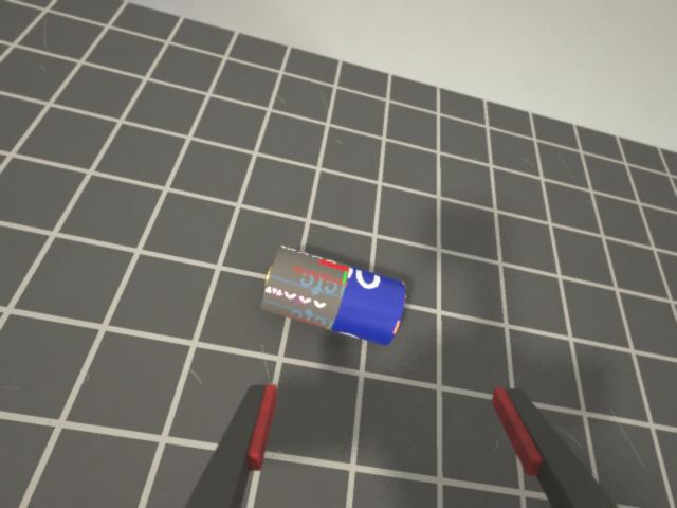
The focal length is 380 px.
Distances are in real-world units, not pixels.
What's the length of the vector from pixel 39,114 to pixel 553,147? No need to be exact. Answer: ~28 centimeters
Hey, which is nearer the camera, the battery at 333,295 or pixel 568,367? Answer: The battery at 333,295
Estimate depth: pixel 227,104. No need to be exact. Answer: ~20 centimeters
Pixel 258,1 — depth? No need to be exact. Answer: ~130 centimeters
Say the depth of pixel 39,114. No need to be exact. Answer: ~18 centimeters
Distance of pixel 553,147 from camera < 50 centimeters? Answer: Yes
